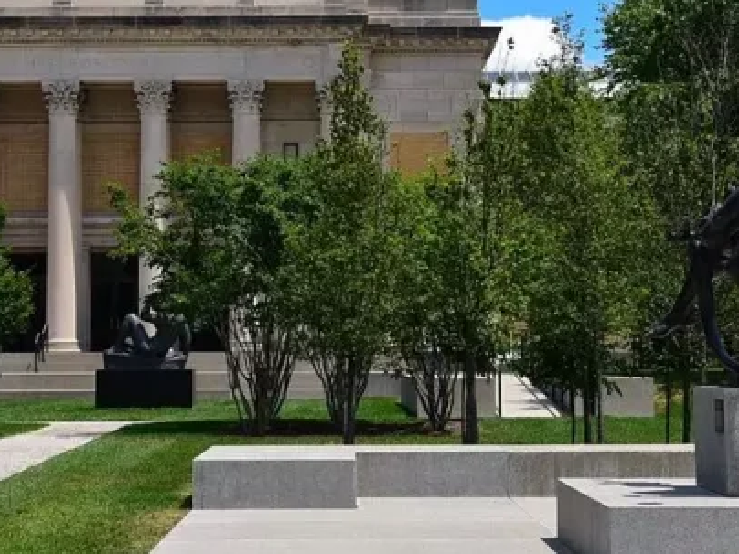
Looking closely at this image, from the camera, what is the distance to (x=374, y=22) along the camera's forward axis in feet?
207

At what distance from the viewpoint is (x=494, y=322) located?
28.8 metres

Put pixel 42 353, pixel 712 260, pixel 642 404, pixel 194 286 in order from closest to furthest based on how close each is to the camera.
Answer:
pixel 712 260 → pixel 194 286 → pixel 642 404 → pixel 42 353

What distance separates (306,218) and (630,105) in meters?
24.5

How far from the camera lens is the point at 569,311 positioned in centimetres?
2719

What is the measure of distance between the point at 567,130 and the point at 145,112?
1160 inches

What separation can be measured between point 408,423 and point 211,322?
4.55 meters

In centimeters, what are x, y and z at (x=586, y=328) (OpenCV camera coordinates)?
(339, 79, 2727)

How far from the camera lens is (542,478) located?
19.8 meters

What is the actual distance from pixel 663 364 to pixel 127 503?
16.6 metres

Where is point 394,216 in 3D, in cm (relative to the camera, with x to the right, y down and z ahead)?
(42, -103, 2952)

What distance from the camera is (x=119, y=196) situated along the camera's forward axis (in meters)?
36.4

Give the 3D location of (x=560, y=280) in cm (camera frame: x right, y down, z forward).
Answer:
(302, 5, 2754)

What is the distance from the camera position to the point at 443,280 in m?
28.6

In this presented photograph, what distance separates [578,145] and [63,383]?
26.2 metres

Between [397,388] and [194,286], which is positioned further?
[397,388]

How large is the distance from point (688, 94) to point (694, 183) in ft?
73.6

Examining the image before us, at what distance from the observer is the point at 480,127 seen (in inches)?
1349

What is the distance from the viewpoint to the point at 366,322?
1122 inches

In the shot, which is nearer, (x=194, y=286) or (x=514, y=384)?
(x=194, y=286)

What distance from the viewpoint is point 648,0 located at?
65.8 m

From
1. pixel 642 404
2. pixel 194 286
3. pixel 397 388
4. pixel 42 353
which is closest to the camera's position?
pixel 194 286
